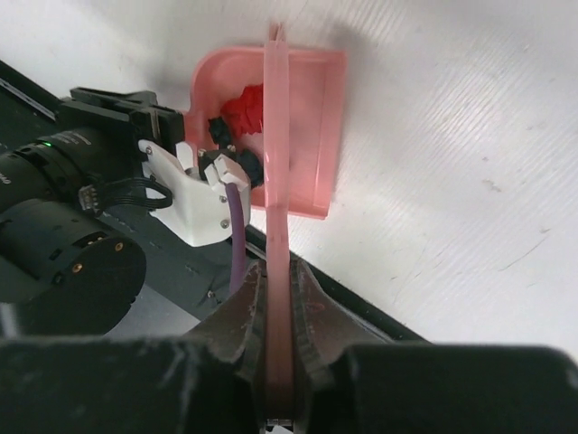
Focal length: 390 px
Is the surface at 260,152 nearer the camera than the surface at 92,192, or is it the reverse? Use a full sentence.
In this photo, of the surface at 260,152 and the surface at 92,192, the one closer to the camera is the surface at 92,192.
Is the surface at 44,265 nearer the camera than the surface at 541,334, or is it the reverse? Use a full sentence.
In this photo, of the surface at 44,265 and the surface at 541,334, the one closer to the camera is the surface at 44,265.
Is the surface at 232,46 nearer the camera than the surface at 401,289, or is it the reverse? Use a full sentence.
In this photo, of the surface at 232,46 and the surface at 401,289, the one closer to the camera is the surface at 232,46.
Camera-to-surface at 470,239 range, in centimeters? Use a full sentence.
The z-distance from the camera to the surface at 470,239 is 35.5 centimetres.
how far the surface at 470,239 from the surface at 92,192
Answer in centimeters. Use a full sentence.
From the surface at 470,239 to the surface at 92,192 it is 31.2 centimetres.
